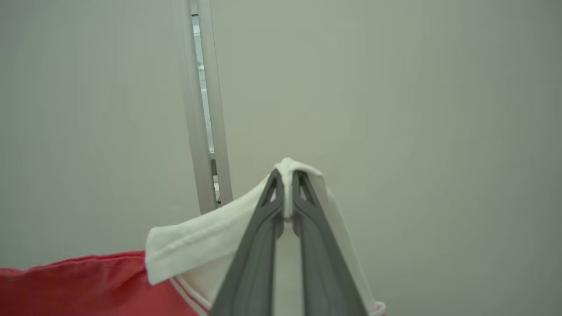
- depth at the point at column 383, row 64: 46.1 centimetres.
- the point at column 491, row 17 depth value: 43.6 centimetres.
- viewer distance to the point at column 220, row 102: 49.8 centimetres.
